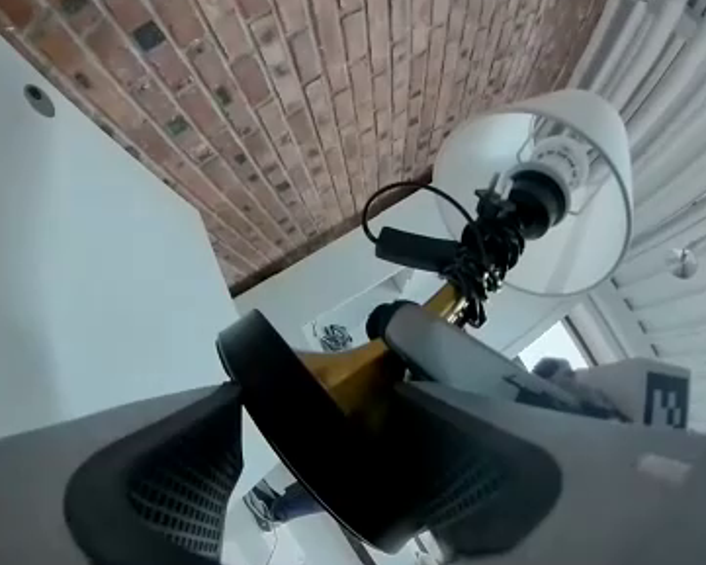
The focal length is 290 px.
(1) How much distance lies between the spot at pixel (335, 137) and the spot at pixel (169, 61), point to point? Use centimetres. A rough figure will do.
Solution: About 48 cm
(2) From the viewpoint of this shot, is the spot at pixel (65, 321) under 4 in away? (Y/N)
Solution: N
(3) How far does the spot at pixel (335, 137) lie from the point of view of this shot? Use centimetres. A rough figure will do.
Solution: About 75 cm
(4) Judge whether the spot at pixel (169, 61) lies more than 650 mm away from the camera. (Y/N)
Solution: N
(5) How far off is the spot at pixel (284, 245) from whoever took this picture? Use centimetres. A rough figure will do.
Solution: About 114 cm
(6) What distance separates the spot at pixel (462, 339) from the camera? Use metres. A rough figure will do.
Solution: About 0.13 m
